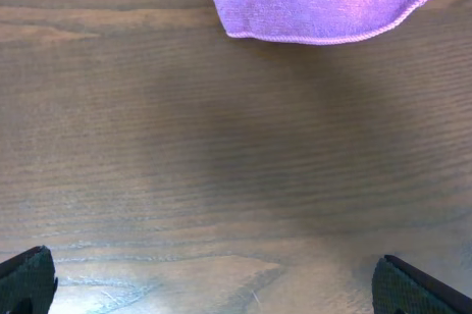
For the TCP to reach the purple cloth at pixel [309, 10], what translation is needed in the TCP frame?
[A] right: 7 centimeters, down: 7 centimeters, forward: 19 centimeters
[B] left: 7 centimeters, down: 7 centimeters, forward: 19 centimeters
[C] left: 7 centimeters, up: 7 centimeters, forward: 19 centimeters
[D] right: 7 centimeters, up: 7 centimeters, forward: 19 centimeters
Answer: D
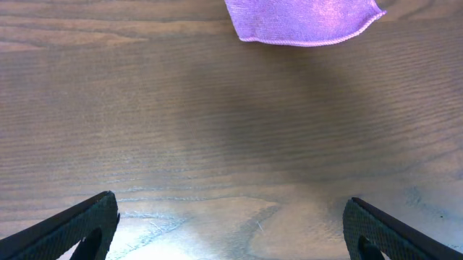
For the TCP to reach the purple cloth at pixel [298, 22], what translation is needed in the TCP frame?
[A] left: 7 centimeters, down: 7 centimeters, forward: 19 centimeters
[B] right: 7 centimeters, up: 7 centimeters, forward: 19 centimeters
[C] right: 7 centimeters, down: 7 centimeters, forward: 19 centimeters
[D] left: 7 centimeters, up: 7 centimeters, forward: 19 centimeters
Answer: B
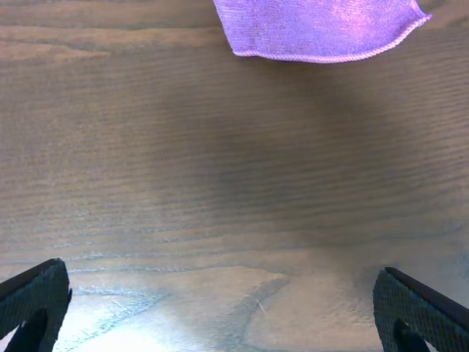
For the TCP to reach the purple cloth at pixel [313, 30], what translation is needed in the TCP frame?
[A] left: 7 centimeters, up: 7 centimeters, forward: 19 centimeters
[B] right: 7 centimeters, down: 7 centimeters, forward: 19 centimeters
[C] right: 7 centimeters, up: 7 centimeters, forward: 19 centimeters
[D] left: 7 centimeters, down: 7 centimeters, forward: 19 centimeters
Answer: C
